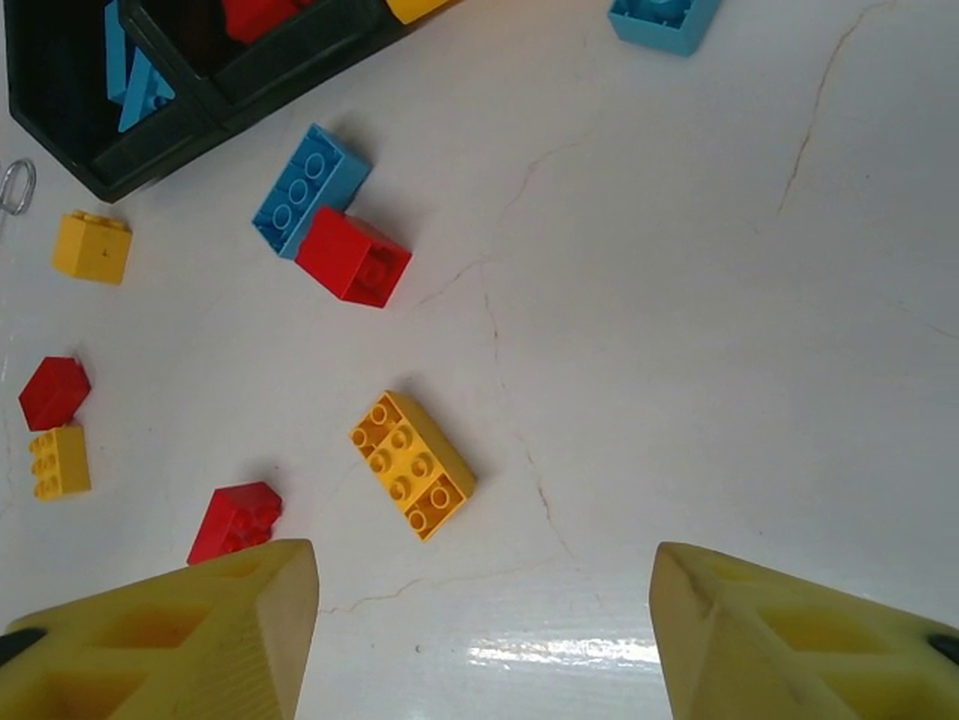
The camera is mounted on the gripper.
Q: Say someone nudges the yellow cube at pixel <90, 245> straight away from the middle of the picture. Would it slide right or left?
A: left
Q: Using clock directions with 12 straight ahead, is the yellow cube at pixel <90, 245> nearer 9 o'clock or 3 o'clock for someone behind the camera facing the same way?
A: 9 o'clock
Q: Is the gripper's right side, from the camera's view, the side facing the red block at pixel <54, 392>?
A: no
Q: To keep the red block at pixel <54, 392> in the shot while discarding one half, right or left, which half goes?
A: right
